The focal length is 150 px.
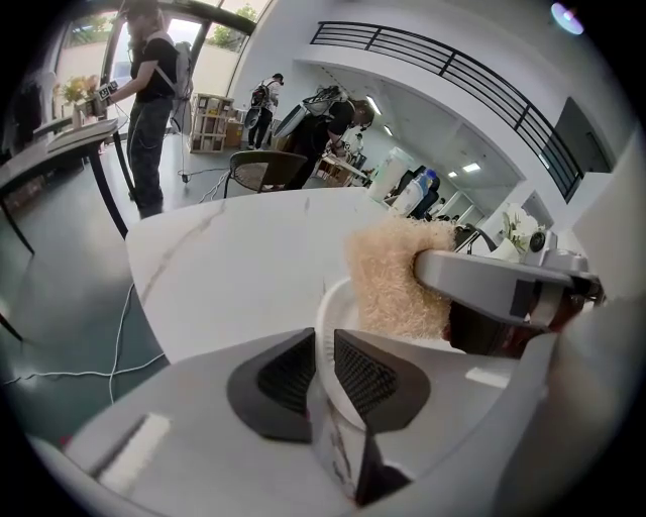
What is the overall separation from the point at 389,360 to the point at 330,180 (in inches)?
140.88

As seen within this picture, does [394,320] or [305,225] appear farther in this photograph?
[305,225]

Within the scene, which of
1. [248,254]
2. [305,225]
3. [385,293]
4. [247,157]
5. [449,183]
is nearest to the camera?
[385,293]

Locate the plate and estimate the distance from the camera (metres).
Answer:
(325,313), 0.135 metres

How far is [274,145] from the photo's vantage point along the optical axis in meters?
3.275

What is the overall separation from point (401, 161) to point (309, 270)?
48.4 cm

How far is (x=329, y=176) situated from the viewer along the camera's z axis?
318.1 centimetres

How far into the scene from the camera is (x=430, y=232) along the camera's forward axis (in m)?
0.095

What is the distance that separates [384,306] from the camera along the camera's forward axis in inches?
4.33

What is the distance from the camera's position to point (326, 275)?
16.8 cm

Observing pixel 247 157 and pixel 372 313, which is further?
pixel 247 157

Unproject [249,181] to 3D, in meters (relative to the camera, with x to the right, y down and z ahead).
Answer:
(-0.473, -0.489, 0.891)

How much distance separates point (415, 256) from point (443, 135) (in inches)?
188.83

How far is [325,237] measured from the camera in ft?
0.701

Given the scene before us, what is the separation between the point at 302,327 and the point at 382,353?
68mm

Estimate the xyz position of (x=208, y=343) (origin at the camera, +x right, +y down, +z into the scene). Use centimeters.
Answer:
(-7.4, 5.8, 7.8)

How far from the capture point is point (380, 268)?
0.111 meters

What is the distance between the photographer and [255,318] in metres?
0.105
